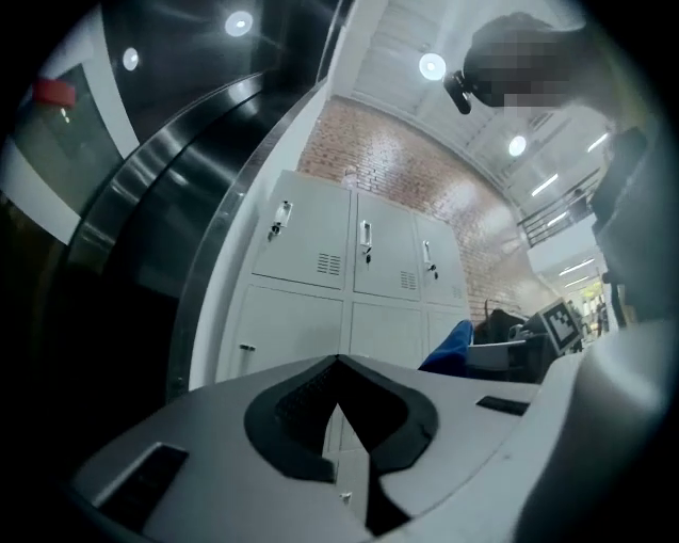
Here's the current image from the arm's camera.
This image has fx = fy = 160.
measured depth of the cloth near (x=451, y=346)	6in.
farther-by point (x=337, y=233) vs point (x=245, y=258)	4in.
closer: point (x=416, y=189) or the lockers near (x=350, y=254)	The lockers near (x=350, y=254).
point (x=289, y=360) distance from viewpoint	14in.
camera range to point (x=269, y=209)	19in.
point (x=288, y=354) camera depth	14in.
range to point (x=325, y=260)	19in.
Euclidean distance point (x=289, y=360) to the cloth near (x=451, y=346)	13in.
